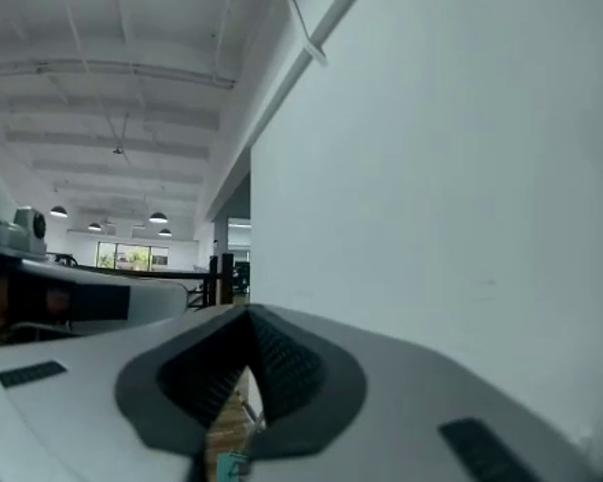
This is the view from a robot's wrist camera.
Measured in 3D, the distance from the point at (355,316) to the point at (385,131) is 0.54m.
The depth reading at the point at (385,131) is 0.53m.
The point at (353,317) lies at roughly 0.65m from the camera.
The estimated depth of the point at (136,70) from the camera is 1.38m.
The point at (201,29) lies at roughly 1.25m from the camera.
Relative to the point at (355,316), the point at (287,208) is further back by 0.38m.
